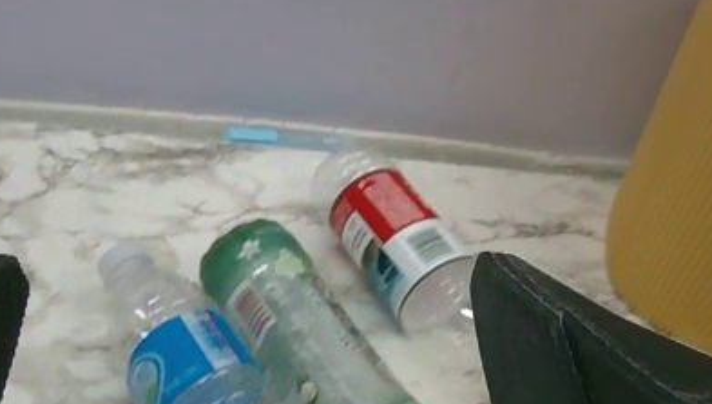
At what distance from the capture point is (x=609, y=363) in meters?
0.096

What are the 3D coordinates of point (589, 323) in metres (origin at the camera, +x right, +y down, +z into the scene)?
(0.031, 0.016, 0.109)

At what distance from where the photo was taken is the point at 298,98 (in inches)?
26.04

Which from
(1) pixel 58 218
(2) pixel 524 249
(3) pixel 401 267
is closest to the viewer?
(3) pixel 401 267

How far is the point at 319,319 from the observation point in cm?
42.3

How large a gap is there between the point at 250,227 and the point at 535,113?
0.337m

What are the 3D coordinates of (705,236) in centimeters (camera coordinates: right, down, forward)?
(21.9, 2.1, 51.7)

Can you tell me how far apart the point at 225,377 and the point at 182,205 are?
0.207 metres

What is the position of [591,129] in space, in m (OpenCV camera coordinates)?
(0.208, -0.066, 0.722)

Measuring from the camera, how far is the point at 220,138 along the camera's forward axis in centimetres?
63.3

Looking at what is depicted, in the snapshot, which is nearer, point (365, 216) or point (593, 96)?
point (365, 216)

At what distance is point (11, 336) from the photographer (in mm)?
139

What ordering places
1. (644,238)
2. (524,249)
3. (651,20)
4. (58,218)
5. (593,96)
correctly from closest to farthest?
(58,218), (644,238), (524,249), (651,20), (593,96)

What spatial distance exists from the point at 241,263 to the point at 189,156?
0.184 meters

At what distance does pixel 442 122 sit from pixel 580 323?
59.5 centimetres

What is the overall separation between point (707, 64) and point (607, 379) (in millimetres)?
450

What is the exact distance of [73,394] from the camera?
0.424 m

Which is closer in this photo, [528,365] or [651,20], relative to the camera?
[528,365]

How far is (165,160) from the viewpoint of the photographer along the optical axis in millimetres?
595

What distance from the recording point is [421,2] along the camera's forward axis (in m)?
0.619

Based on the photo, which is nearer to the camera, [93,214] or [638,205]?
[93,214]

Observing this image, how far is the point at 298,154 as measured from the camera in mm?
638

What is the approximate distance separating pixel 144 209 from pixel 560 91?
14.52 inches
